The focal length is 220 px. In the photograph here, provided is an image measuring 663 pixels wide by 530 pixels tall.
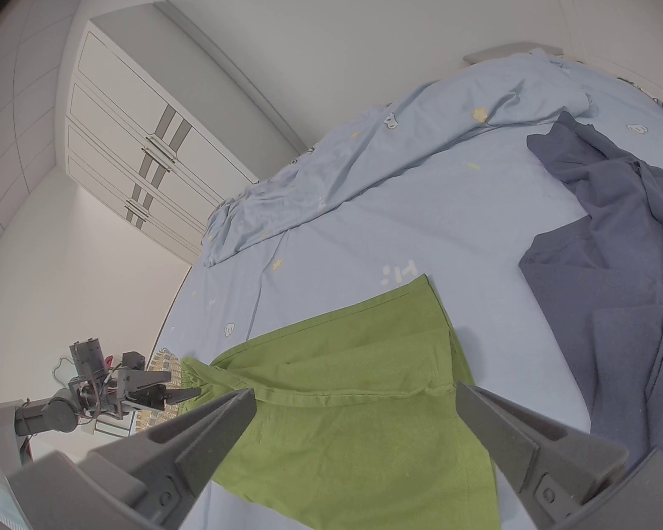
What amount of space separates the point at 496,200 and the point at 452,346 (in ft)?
0.678

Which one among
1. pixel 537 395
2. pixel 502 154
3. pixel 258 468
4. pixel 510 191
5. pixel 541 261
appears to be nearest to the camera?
pixel 537 395

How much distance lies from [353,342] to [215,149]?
1.233 m

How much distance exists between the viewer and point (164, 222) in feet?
5.272

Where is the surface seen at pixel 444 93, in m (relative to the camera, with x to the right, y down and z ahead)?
(0.240, -0.391, 0.374)

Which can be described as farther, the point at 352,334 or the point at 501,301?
the point at 352,334

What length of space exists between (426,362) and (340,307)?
0.494ft

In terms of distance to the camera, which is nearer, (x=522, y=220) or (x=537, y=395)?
(x=537, y=395)

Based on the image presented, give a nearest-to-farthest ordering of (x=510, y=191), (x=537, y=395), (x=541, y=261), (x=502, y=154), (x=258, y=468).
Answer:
1. (x=537, y=395)
2. (x=541, y=261)
3. (x=258, y=468)
4. (x=510, y=191)
5. (x=502, y=154)

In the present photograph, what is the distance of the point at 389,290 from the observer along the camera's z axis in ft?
0.865

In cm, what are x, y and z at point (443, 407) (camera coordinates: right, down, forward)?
(9.6, 12.3, 14.9)

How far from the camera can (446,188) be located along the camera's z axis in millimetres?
309

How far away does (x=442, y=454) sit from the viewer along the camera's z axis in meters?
0.124

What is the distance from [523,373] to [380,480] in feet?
0.517

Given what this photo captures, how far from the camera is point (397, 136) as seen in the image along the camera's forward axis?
40.6 centimetres

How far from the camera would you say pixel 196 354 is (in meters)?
0.519

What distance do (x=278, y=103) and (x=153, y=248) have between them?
2.405 meters

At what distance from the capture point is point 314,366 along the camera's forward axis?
24.3 cm

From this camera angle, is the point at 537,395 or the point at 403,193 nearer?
the point at 537,395

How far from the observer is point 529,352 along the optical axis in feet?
0.440

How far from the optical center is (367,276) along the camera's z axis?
1.001 feet

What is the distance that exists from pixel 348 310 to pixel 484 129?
0.436 meters

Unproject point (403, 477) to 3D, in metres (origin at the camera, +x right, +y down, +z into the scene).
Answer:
(0.058, 0.180, 0.126)
